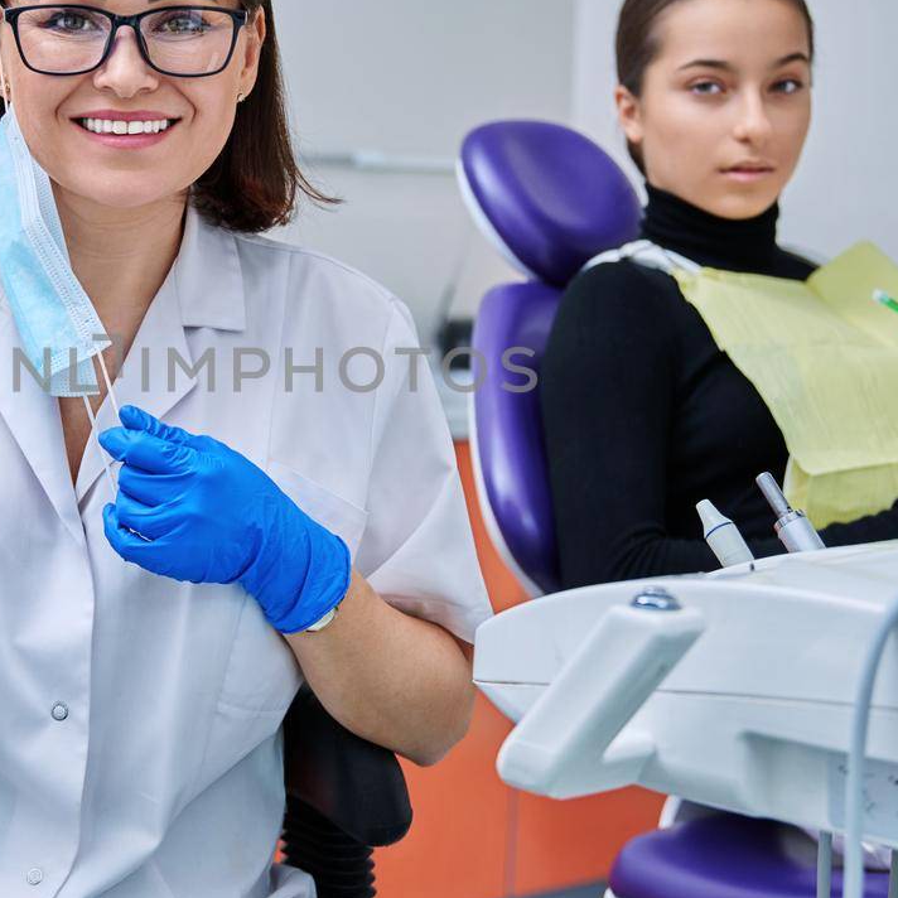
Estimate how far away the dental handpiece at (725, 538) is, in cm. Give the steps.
Edges: (700, 500), (741, 565)
Actual size ≈ 4.4 cm
Size in the image = √((741 - 700)² + (565 - 500)²) = 77 px
Focal length ≈ 1630 px
Depth = focal length × actual size / size in the image = 1630 × 4.4 / 77 = 93.1 cm
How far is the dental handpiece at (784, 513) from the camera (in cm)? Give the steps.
Edges: (758, 475), (810, 551)
Actual size ≈ 5.5 cm
Size in the image = √((810 - 758)² + (551 - 475)²) = 92 px
Depth = focal length × actual size / size in the image = 1630 × 5.5 / 92 = 97.4 cm
